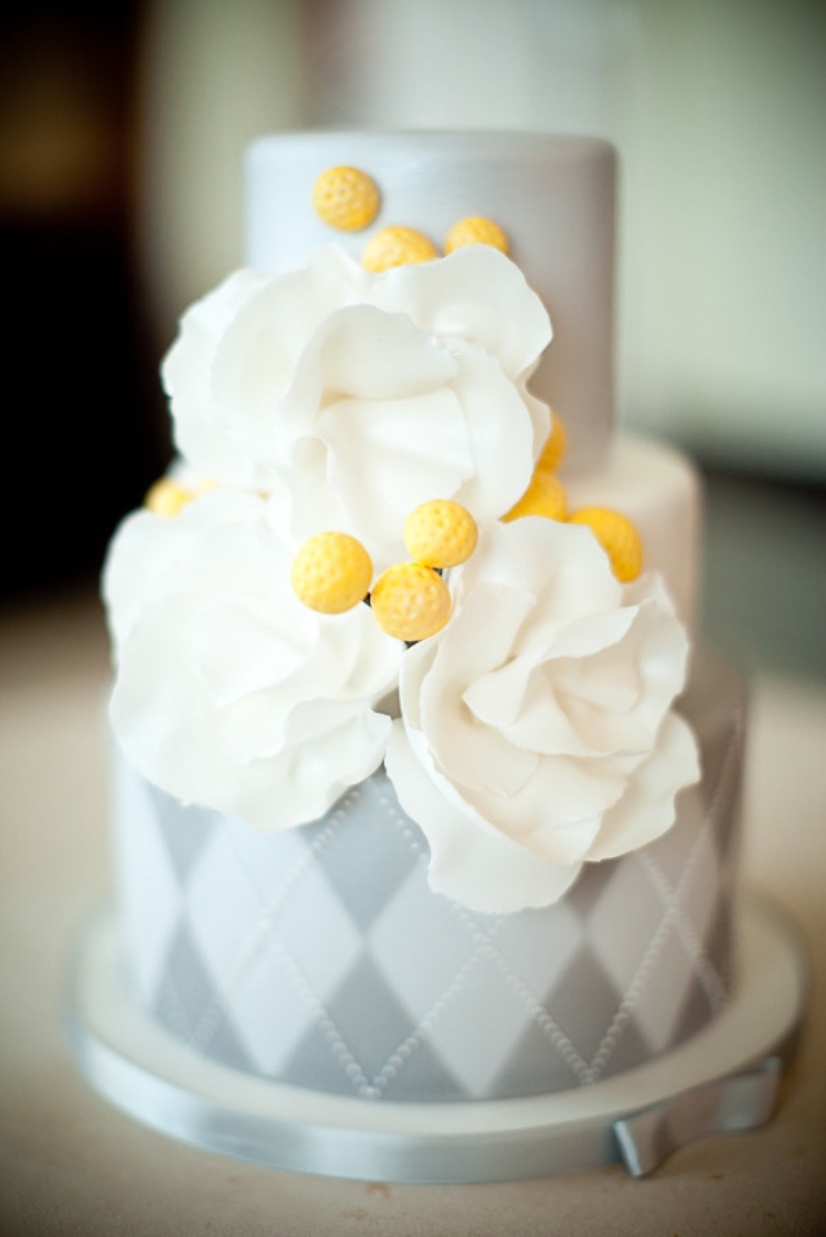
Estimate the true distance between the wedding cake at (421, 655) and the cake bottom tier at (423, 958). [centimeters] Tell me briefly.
Around 13 cm, point to point.
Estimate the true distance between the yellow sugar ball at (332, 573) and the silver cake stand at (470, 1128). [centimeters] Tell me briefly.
Around 23 cm, point to point.
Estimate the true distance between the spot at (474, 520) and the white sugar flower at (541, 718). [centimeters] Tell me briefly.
Around 8 cm, point to point.
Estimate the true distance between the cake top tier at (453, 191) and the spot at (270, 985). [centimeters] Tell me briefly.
Around 33 cm, point to point.
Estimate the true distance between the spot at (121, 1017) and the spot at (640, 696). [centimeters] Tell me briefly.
Around 28 cm, point to point.
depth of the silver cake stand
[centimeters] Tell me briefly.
Depth: 84 cm.
